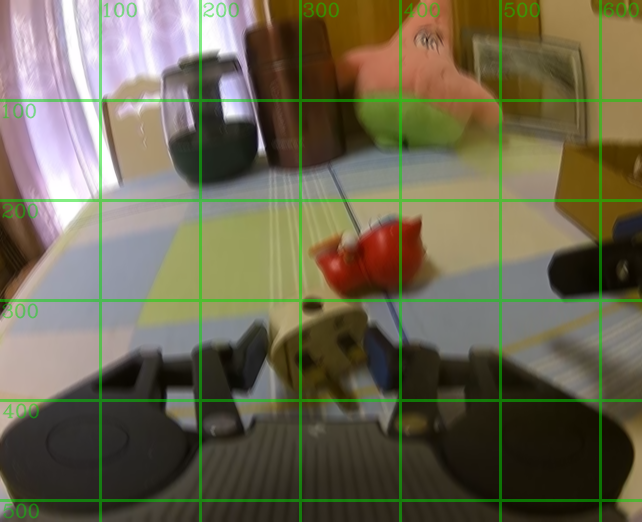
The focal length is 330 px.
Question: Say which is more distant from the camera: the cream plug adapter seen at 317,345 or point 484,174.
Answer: point 484,174

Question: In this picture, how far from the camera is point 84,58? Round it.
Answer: about 0.89 meters

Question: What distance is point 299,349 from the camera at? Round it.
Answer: about 0.13 meters

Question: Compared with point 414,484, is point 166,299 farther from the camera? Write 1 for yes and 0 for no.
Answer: 1

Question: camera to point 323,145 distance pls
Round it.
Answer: about 0.39 meters

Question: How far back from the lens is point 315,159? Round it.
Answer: about 0.39 meters

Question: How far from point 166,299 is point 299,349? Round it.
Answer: about 0.14 meters

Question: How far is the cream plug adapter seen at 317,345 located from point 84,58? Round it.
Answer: about 1.51 meters

